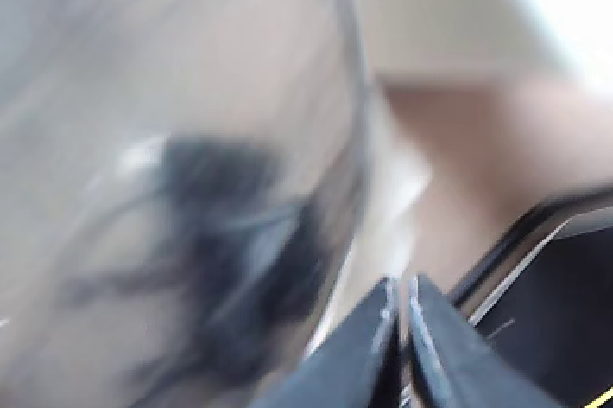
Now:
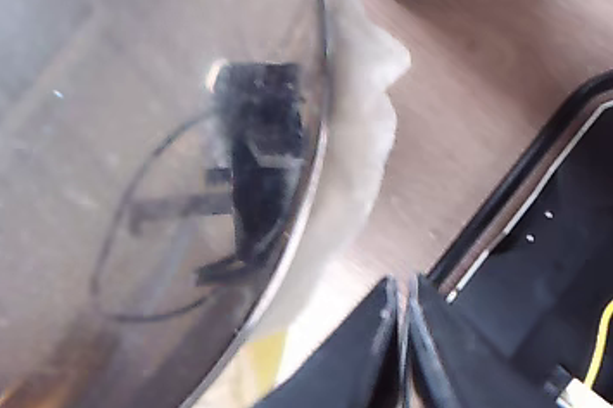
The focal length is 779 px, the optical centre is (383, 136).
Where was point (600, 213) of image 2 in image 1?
[556, 329]
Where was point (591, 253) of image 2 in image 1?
[545, 369]
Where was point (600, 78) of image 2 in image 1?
[561, 194]
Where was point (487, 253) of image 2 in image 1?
hidden
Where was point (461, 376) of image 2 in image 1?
on the gripper
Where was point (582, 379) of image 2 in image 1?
out of view
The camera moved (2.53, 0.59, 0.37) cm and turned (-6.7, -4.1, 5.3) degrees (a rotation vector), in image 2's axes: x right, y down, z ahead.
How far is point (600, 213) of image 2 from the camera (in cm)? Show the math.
Same point in image 1: (556, 329)
Lens distortion: small
With the camera's turn undone = (556, 329) rotated by (6.7, 4.1, -5.3) degrees = (624, 218)
Disparity in x = 624 - 600 = 24 px
Pixels from centre = 624 - 383 = 241 px
Depth = (focal length * move right - pixels from centre * move ahead) / disparity = (779 * 2.53 - 241 * 0.37) / 24 = (1970.87 - 89.17) / 24 = 1881.7 / 24 = 78.4 cm
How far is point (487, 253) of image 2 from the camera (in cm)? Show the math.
Same point in image 1: hidden, so can't triangulate
Estimated depth ~ 80.8 cm
